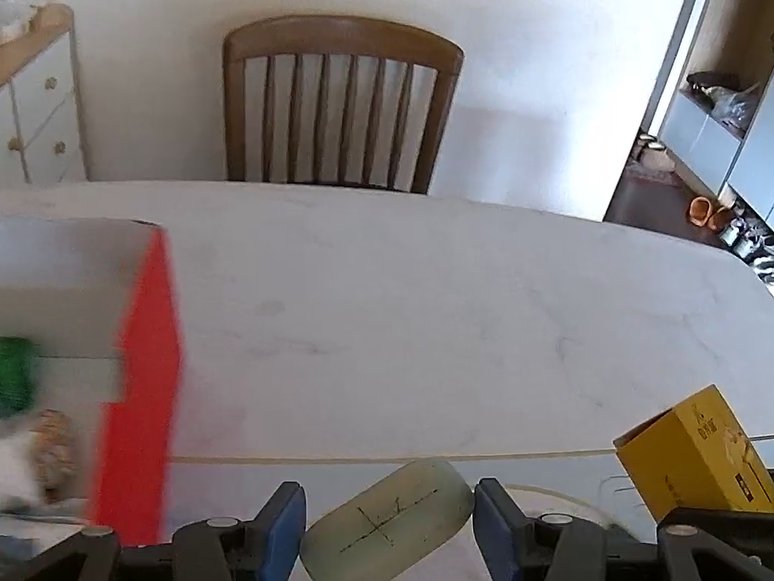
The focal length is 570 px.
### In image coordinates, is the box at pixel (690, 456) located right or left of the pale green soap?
Right.

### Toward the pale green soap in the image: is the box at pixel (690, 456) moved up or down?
Down.

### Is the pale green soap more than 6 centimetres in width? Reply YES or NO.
NO.

